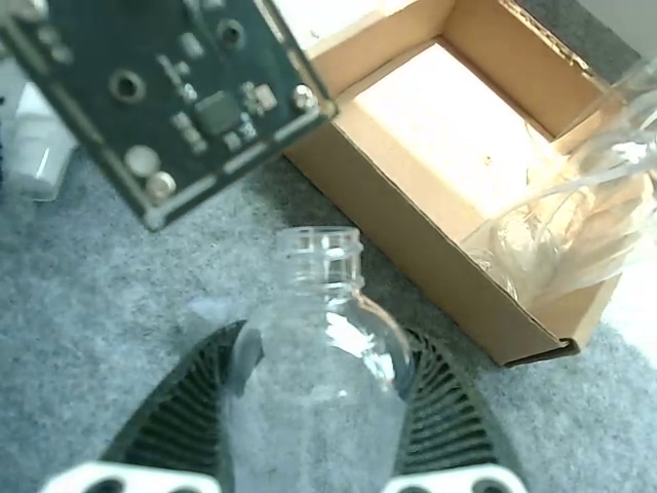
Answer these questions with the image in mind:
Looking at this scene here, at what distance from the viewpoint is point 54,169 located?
0.17m

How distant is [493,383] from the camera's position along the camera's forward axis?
0.639 feet

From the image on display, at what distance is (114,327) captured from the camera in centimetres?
15.7

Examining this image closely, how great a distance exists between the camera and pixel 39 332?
0.15 m

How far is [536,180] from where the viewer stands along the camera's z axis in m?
0.25

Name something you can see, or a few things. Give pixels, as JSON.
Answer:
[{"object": "bare bottle", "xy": [329, 308]}, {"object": "circuit board", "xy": [175, 92]}]

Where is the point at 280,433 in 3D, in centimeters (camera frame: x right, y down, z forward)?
(-1.3, 4.1, 10.1)

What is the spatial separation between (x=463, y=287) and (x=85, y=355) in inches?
5.34

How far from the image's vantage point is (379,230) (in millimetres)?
195

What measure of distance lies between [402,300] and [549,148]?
14.4cm

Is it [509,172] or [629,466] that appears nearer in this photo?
[629,466]

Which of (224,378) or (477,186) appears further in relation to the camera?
(477,186)

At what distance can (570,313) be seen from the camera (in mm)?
180

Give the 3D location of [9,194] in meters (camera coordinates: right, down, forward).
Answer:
(-0.117, -0.019, 0.164)

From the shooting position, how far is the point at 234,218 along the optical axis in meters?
0.19

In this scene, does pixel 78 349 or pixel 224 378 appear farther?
pixel 78 349

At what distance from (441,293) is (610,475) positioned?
0.342ft

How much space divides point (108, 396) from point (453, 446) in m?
0.11
